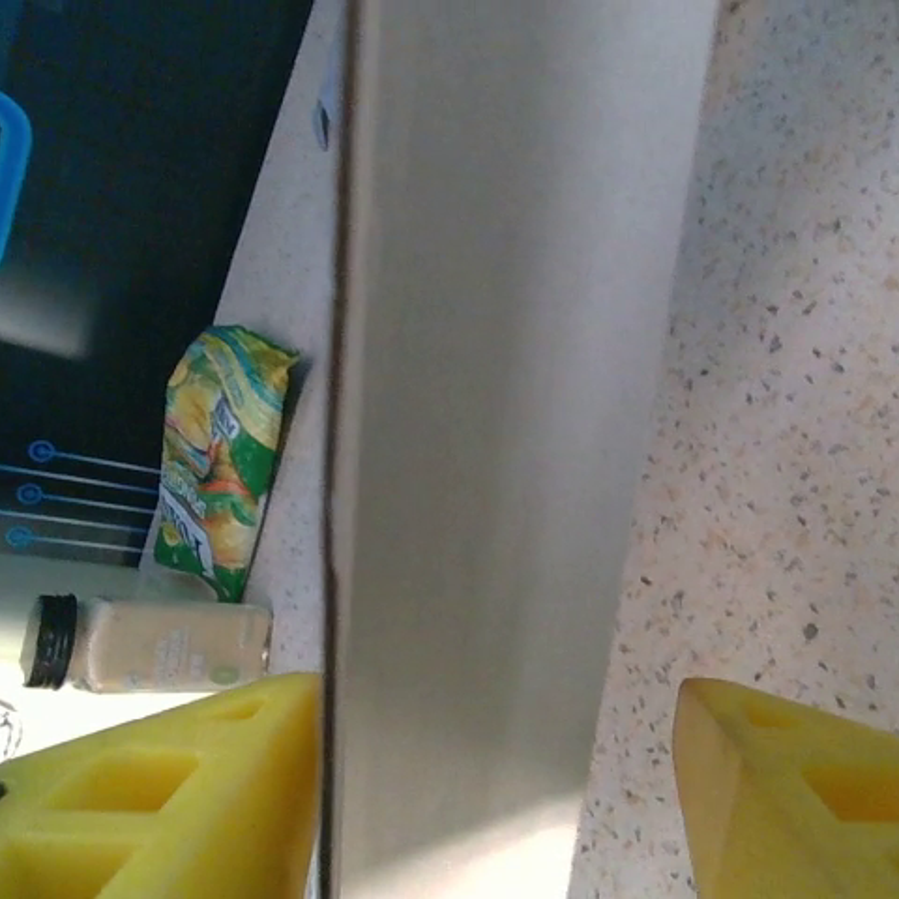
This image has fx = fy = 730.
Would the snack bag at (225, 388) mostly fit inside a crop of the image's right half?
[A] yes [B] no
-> [B] no
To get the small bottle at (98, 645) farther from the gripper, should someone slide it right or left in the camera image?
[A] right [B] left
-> [B] left
